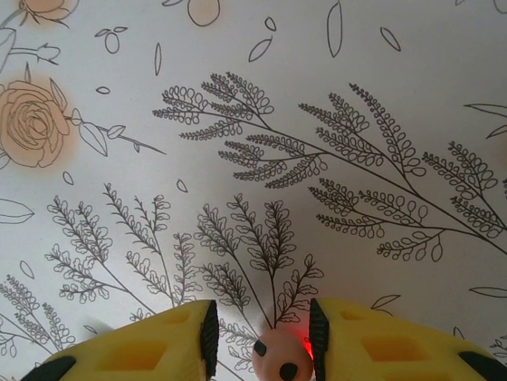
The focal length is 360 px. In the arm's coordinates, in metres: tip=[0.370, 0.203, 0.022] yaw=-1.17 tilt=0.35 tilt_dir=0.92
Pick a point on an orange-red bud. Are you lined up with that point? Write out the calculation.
Orange-red bud: pixel (282, 362)
Spot straight below the gripper: (270, 296)
Offset right in the image ~ 0.005 m
Offset up in the image ~ -0.013 m
Image right, in the arm's axes = (cos(yaw), sin(yaw)) = (cos(-1.17), sin(-1.17)) = (0.390, -0.921)
Image up, in the arm's axes = (-sin(yaw), cos(yaw)) = (0.921, 0.390)
Move = offset right * image right + offset up * image up = 0.005 * (0.390, -0.921) + (-0.013) * (0.921, 0.390) = (-0.010, -0.010) m
Target = tip + move = (0.370, 0.203) + (-0.010, -0.010) = (0.360, 0.193) m
Distance to move = sqrt((-0.010)**2 + (-0.010)**2) = 0.014 m
Lined up (within 0.02 m)? 0.014 < 0.02, so yes
